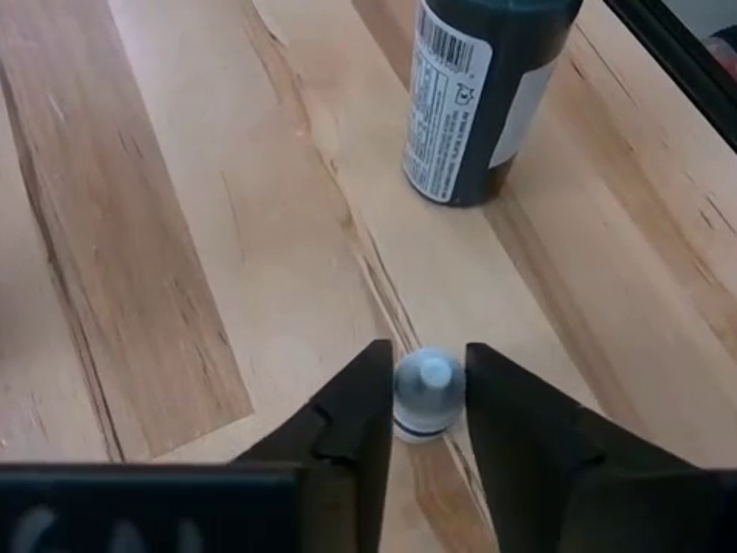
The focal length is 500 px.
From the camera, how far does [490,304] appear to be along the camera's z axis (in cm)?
14.9

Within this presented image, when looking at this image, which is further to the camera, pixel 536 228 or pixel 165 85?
pixel 165 85

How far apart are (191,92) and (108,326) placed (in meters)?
0.09

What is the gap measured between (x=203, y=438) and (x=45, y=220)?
0.09 m

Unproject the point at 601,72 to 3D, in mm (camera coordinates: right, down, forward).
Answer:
(88, -77, 183)

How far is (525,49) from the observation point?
0.337 ft

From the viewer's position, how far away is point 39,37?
0.19 metres

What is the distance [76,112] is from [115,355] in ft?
0.30

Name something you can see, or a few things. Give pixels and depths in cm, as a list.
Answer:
- dark bottle (481,92): 11.3 cm
- tiny food coloring bottle (430,394): 9.6 cm

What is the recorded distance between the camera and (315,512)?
37 mm

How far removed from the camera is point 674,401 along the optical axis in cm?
13.7

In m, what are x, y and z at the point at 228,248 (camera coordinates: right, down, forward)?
(-0.044, -0.009, 0.158)

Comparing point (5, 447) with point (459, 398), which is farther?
point (5, 447)

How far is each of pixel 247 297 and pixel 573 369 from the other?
0.323 ft

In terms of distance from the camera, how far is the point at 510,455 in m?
0.08

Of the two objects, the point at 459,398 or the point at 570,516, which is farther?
the point at 459,398

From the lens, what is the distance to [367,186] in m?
0.17

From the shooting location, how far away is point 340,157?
0.17m
